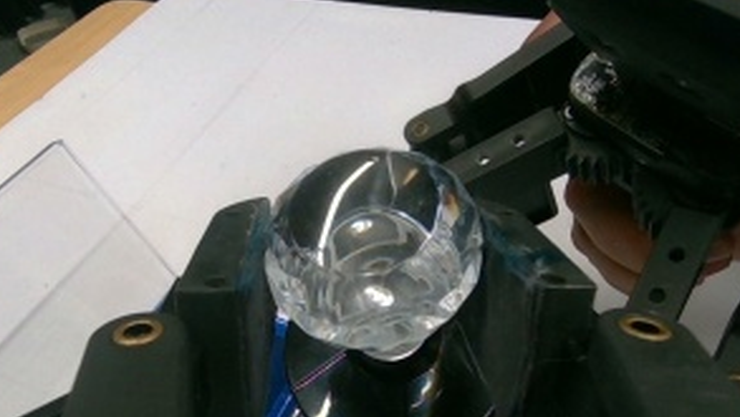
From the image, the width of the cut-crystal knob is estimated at 0.036 m.
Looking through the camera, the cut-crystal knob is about 0.094 m away.
